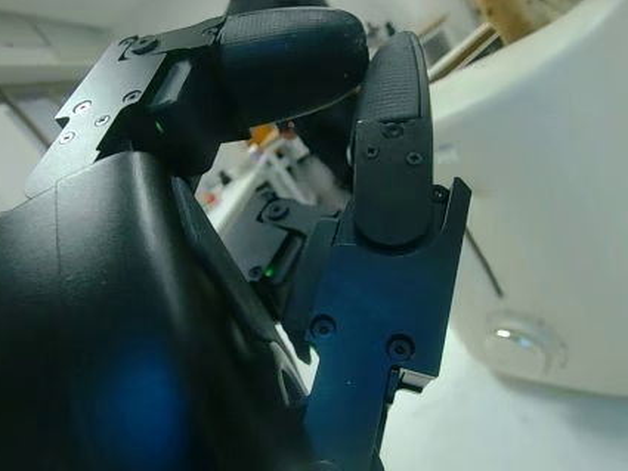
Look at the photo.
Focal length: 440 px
Along the camera's viewing axis, pixel [410, 456] is 25.5 centimeters out.
The depth of pixel [615, 408] is 20.8 centimeters.
Depth-wise, of pixel [21, 8] and pixel [442, 105], the nearer is pixel [442, 105].
